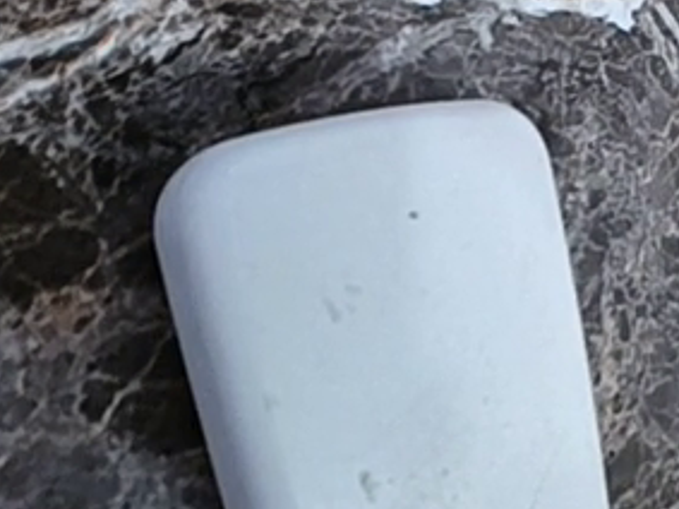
Tell me if the spot at x=80, y=500 is farther away than the spot at x=514, y=46.
[1] No [2] Yes
Answer:
[1] No
I need the actual distance from the spot at x=416, y=140 to the spot at x=109, y=291, not the on-screen one.
[1] 0.04 m [2] 0.06 m [3] 0.03 m
Answer:
[1] 0.04 m
What is the distance between the camera and the spot at x=416, y=140?
[1] 0.38 m [2] 0.05 m [3] 0.10 m [4] 0.19 m
Answer:
[3] 0.10 m
Check whether the distance from the camera to the spot at x=34, y=375 exceeds 0.21 m.
[1] Yes [2] No
Answer:
[2] No
The spot at x=34, y=375 and the spot at x=214, y=166: distance?
[1] 0.05 m [2] 0.07 m [3] 0.03 m [4] 0.02 m
Answer:
[3] 0.03 m
